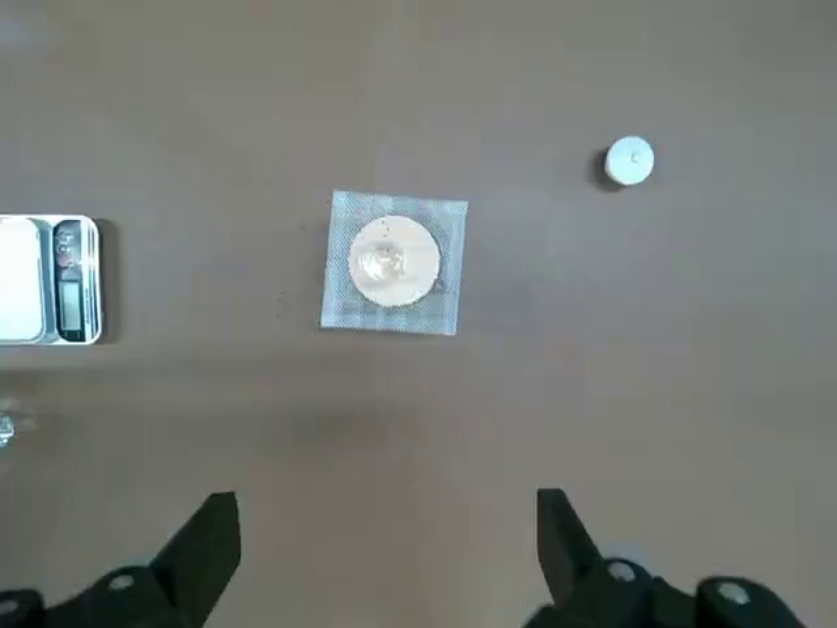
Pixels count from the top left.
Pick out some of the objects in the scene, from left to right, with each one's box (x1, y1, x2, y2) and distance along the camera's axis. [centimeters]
clear glass object: [0, 413, 16, 449]; 59.9 cm
blue square cloth: [320, 191, 468, 335]; 47.0 cm
white round disc: [348, 215, 441, 307]; 45.8 cm
clear glass object: [358, 243, 405, 284]; 45.8 cm
white round disc: [606, 136, 655, 186]; 54.9 cm

